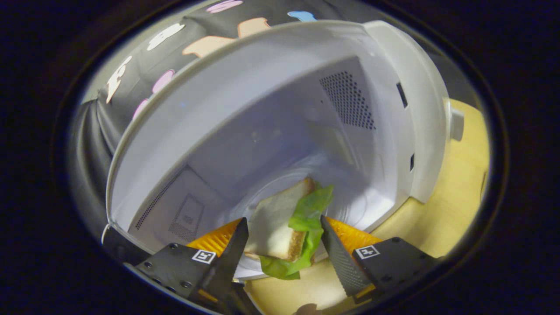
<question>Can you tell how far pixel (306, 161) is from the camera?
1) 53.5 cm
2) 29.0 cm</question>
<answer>2) 29.0 cm</answer>
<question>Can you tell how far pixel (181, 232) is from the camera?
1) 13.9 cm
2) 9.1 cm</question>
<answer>1) 13.9 cm</answer>
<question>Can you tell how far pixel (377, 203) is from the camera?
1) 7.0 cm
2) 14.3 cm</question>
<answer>2) 14.3 cm</answer>
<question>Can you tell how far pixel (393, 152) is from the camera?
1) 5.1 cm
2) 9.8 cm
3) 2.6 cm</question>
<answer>2) 9.8 cm</answer>
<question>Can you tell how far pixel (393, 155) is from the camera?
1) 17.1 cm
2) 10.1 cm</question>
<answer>2) 10.1 cm</answer>
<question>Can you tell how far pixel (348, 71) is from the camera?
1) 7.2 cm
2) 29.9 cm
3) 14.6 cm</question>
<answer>1) 7.2 cm</answer>
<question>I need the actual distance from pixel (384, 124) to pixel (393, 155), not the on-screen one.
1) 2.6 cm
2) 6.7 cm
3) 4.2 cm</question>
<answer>3) 4.2 cm</answer>
